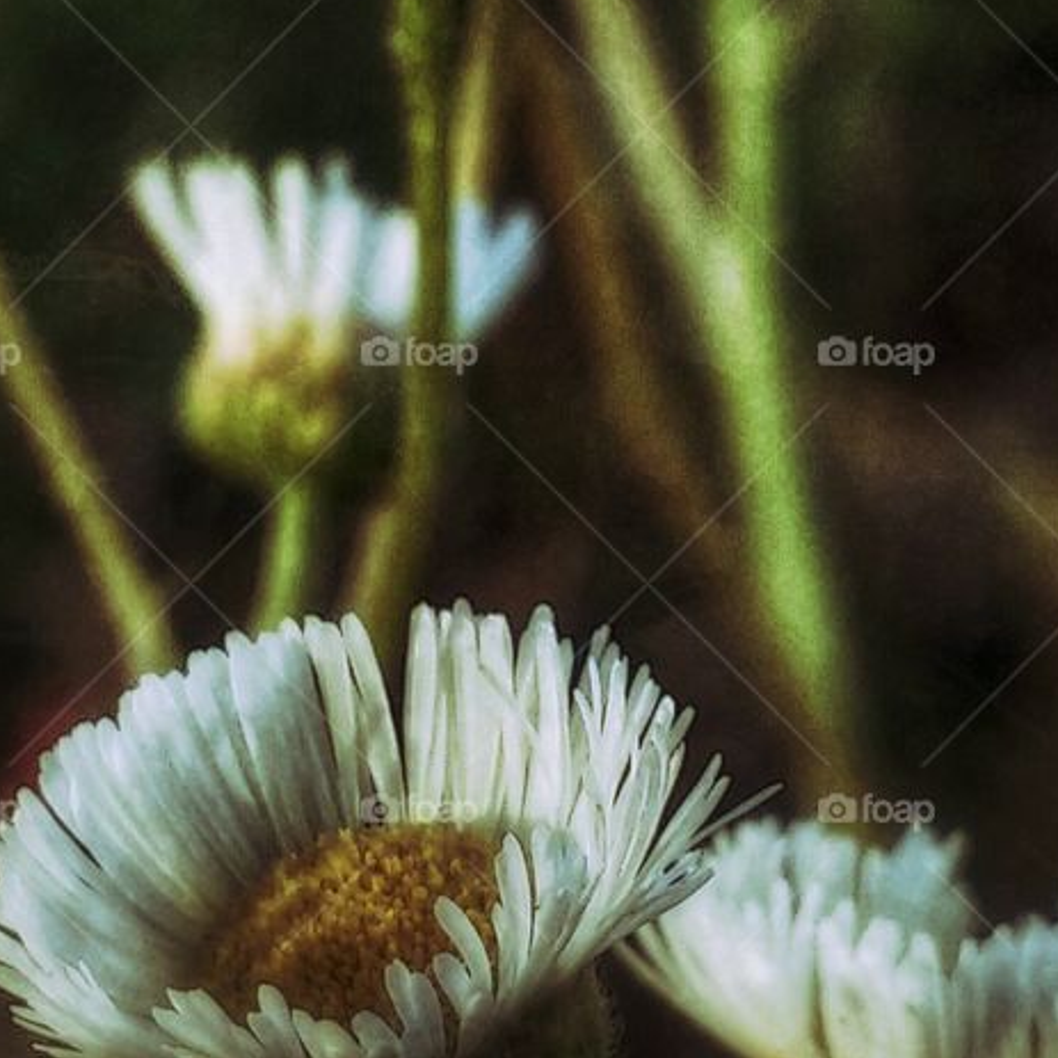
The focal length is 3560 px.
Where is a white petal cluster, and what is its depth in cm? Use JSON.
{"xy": [302, 782], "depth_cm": 9.3}
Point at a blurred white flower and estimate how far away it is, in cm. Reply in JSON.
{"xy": [314, 257], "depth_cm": 9.5}
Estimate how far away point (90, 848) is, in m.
0.093
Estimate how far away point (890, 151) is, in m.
0.095
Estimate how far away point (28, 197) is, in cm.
9.5
